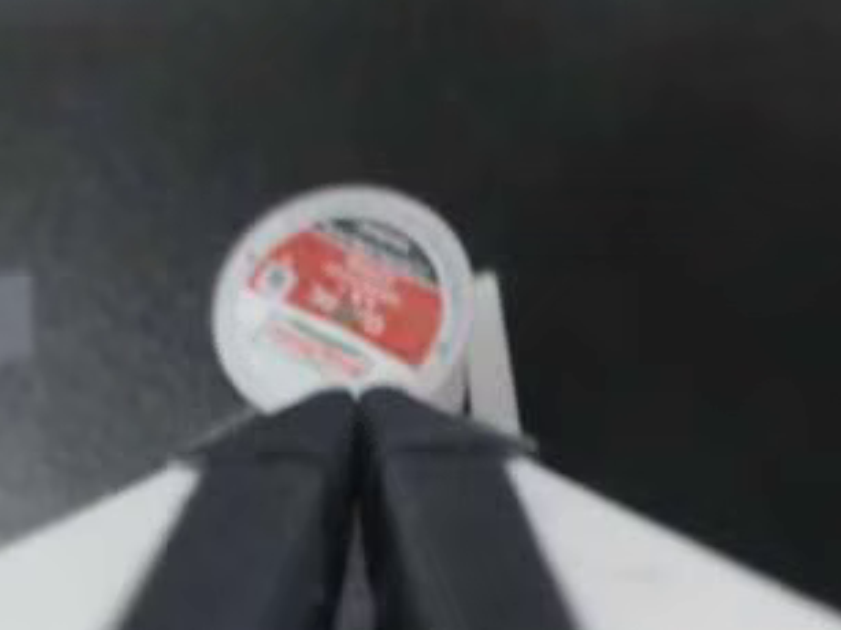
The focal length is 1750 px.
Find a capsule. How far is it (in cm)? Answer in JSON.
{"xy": [343, 294], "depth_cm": 33.2}
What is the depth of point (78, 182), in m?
0.397
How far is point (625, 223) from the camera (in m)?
0.370
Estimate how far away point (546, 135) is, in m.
0.381
